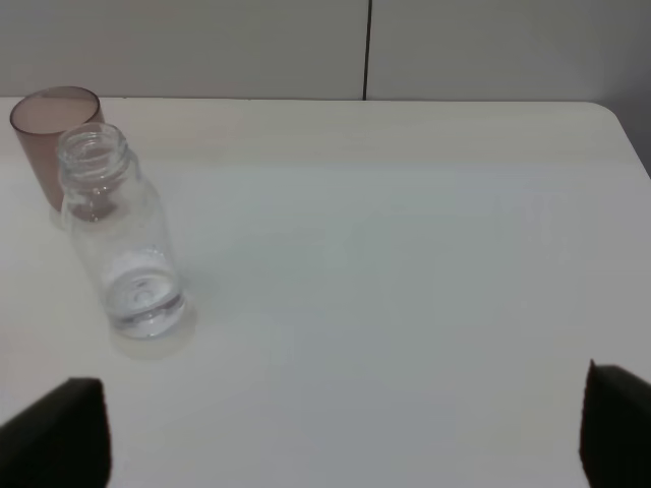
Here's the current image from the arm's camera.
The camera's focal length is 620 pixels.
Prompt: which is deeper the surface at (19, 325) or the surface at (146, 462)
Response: The surface at (19, 325)

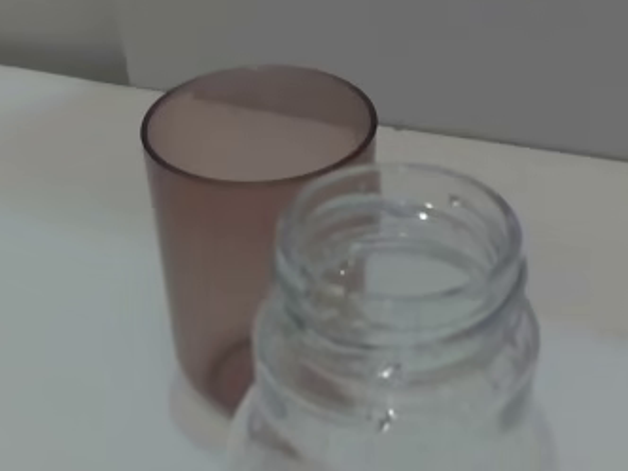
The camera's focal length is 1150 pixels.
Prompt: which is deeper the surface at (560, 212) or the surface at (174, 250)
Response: The surface at (560, 212)

